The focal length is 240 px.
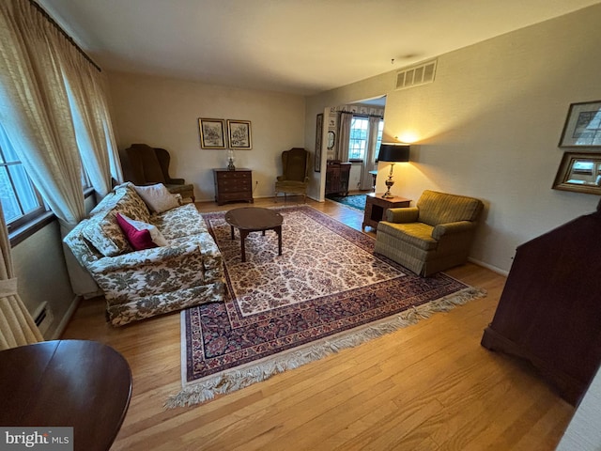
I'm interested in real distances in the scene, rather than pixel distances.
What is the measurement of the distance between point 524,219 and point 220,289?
3.14 metres

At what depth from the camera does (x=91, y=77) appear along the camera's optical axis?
3.07 metres

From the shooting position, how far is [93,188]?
3.03 m

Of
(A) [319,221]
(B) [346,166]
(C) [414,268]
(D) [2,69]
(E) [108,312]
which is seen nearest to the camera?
(D) [2,69]

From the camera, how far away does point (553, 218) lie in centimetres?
234

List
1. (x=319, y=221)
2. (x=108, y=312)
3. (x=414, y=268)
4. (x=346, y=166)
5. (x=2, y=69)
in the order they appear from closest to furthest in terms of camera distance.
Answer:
(x=2, y=69) → (x=108, y=312) → (x=414, y=268) → (x=319, y=221) → (x=346, y=166)

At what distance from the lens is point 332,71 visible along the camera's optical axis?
3.83m

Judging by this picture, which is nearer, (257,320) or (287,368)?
(287,368)

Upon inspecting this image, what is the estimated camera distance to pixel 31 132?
5.24ft

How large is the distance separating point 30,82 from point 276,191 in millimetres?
4228

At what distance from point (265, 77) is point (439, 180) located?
3.33m

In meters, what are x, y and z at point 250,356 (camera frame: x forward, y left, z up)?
(1.64, 0.34, -0.88)

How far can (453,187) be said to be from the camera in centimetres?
315

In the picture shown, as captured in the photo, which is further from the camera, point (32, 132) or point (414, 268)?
point (414, 268)

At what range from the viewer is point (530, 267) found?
1513 millimetres

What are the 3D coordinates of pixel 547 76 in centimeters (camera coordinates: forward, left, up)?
(226, -230, 139)

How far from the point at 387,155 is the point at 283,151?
3120mm

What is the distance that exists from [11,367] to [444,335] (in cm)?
234

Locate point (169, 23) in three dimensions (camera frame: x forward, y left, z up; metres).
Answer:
(2.41, 1.30, 2.01)

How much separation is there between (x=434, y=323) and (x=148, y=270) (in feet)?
7.57

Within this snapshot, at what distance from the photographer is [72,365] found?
0.77 m

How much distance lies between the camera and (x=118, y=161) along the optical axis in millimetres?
3816
